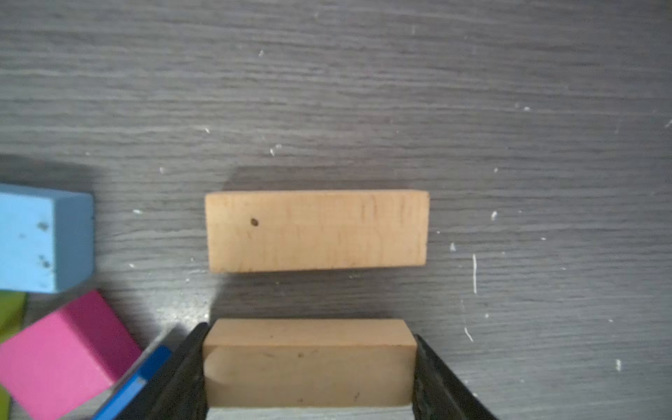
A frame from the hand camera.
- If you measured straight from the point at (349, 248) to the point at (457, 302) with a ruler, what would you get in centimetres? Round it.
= 6
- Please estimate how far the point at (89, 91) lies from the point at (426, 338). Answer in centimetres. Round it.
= 16
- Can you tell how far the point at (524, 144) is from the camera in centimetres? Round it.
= 9
